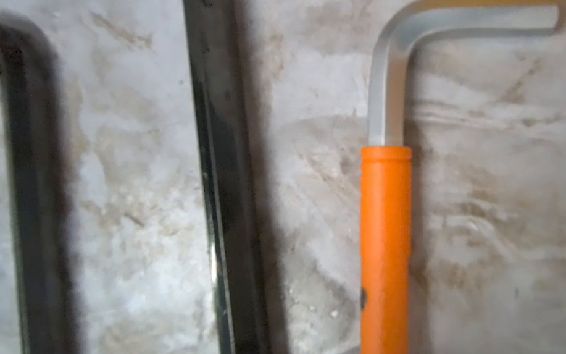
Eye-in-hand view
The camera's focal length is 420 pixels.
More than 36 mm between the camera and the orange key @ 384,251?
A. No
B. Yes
B. Yes

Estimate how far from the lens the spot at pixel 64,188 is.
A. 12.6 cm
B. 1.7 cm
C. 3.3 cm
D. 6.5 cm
A. 12.6 cm

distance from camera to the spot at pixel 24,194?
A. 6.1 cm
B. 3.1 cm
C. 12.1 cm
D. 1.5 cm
C. 12.1 cm

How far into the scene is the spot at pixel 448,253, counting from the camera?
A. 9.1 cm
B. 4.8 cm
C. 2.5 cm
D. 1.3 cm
A. 9.1 cm

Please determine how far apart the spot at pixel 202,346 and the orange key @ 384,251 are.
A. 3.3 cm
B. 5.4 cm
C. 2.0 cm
B. 5.4 cm

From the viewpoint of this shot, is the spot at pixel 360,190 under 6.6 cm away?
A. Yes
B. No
B. No

